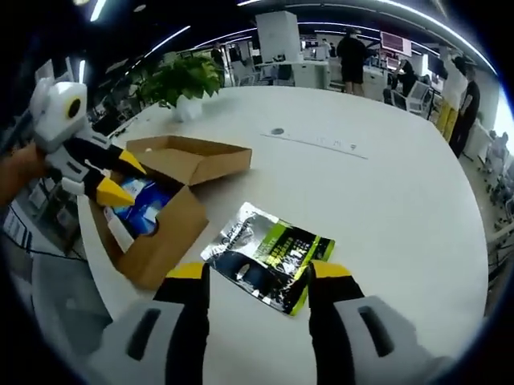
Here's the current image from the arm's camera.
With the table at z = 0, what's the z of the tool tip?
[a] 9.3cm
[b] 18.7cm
a
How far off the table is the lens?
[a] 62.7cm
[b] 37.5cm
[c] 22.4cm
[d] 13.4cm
c
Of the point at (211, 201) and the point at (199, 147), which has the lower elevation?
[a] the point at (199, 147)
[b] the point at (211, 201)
b
